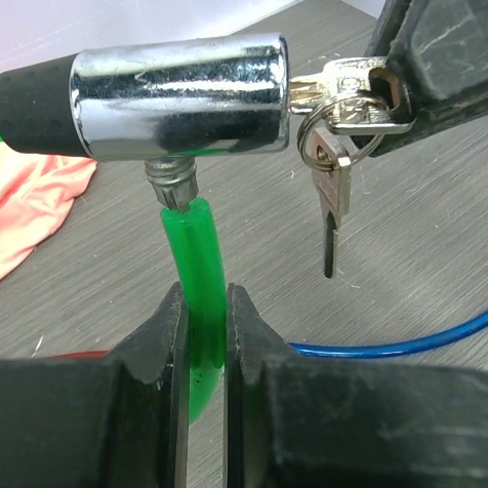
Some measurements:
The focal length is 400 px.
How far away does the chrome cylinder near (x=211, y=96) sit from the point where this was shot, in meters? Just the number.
0.068

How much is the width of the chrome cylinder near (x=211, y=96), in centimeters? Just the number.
2.0

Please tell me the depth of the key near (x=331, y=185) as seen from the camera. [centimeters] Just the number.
8.9

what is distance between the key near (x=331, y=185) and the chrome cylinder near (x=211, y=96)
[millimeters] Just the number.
36

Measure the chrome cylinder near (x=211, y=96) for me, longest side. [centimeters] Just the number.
3.9

